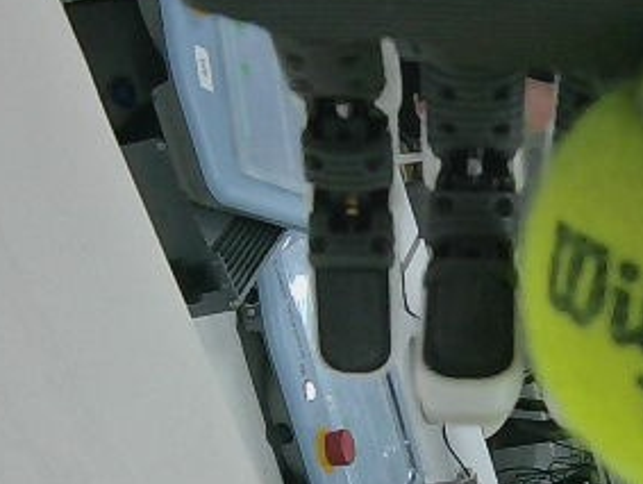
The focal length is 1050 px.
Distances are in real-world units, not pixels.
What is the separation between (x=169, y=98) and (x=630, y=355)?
0.55 metres

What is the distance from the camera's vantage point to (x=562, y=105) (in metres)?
0.12

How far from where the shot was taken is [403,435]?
1.03 metres

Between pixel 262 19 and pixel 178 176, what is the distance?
0.55 meters

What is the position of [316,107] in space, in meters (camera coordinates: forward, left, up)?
(0.164, 0.000, 0.020)

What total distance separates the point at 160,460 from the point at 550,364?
0.45 meters

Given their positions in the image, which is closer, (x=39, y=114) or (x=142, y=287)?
(x=39, y=114)

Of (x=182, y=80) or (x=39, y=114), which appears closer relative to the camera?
(x=39, y=114)

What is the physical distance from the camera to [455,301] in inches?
6.55

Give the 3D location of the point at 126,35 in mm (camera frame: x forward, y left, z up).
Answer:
(730, 126, 135)

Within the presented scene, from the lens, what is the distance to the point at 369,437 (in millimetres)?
936

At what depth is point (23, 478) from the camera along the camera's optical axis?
447 mm

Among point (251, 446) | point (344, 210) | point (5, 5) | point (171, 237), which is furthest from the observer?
point (251, 446)

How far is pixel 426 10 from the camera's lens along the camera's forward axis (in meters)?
0.10

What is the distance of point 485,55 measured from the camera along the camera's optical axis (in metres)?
0.10

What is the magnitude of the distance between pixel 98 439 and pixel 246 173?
223mm

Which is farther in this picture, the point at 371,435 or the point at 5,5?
the point at 371,435

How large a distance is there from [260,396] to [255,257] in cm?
14.6

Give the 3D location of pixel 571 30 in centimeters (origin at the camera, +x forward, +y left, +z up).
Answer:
(9.6, -2.3, 1.9)

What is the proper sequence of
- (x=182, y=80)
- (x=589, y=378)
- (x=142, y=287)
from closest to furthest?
1. (x=589, y=378)
2. (x=142, y=287)
3. (x=182, y=80)

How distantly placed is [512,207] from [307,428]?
670mm

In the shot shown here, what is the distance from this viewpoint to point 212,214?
69.3cm

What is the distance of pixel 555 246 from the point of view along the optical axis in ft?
0.35
